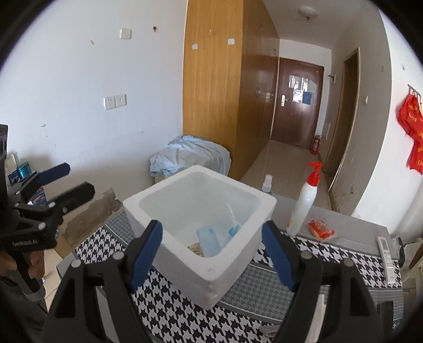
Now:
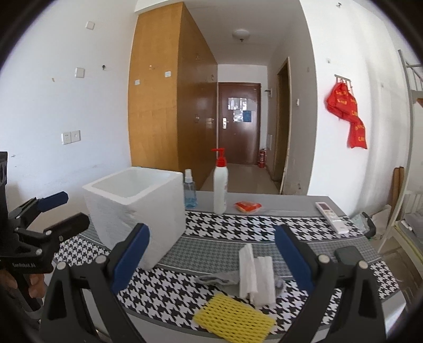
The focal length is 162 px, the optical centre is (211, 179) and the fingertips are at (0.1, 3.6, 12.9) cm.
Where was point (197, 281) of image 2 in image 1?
[260, 328]
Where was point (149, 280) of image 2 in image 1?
[207, 322]
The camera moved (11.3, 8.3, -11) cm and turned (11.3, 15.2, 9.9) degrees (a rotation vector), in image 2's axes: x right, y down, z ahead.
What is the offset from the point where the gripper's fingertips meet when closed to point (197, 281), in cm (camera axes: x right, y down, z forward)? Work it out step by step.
Same point in image 1: (260, 328)
Lens distortion: too large to triangulate
Estimated depth ≈ 24.9 cm
Right of the camera ≈ -2.6 cm
Down from the camera ≈ 18.4 cm
From the fingertips = (right, down, depth) − fingertips = (-2.6, 18.4, 24.9) − (0.1, 3.6, 12.9) = (-2.7, 14.8, 12.0) cm
If I closed now, would that point be between the fingertips? no
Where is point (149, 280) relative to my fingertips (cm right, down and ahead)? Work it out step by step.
Same point in image 1: (207, 322)
Lens distortion: too large to triangulate
Estimated depth ≈ 25.2 cm
Right of the camera ≈ -12.0 cm
Down from the camera ≈ 19.6 cm
From the fingertips = (right, down, depth) − fingertips = (-12.0, 19.6, 25.2) − (0.1, 3.6, 12.9) = (-12.1, 16.0, 12.3) cm
If I closed now, would that point be between the fingertips? no
